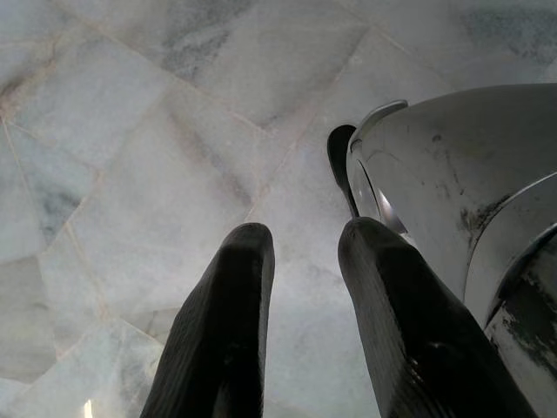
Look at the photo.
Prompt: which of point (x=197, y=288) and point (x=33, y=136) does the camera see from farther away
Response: Point (x=33, y=136)

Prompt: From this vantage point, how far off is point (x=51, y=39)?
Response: 65.9 cm

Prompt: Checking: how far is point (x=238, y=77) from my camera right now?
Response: 63.0 cm

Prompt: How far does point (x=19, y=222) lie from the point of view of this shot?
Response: 70.6 cm

